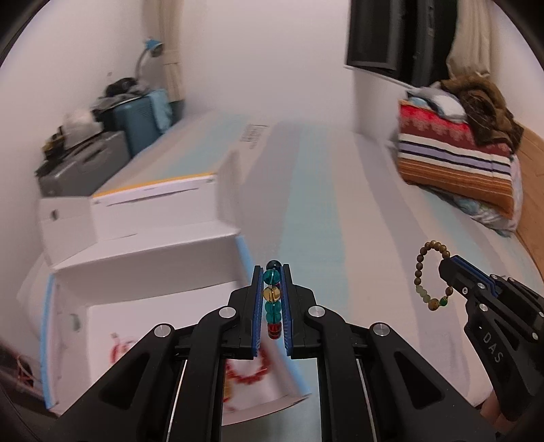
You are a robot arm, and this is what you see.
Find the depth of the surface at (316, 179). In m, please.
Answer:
0.707 metres.
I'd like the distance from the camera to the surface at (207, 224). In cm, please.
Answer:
48.7 centimetres.
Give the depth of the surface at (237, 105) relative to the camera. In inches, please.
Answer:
43.9 inches.
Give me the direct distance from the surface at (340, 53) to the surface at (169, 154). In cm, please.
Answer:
105.3 centimetres.
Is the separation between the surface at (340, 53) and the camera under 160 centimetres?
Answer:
Yes.
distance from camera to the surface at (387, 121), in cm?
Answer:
101.9 centimetres.
